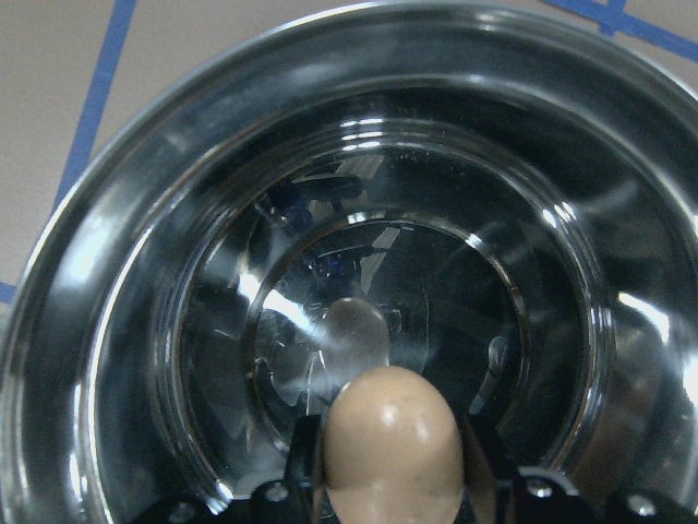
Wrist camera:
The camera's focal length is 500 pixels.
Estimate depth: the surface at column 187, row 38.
Looks like 25.9 cm.
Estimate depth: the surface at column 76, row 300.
Looks like 14.7 cm.
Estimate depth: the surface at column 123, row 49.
Looks like 25.7 cm.
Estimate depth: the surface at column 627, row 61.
Looks like 14.6 cm.
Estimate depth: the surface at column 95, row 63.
Looks like 25.6 cm.
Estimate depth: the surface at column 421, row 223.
Looks like 23.7 cm.
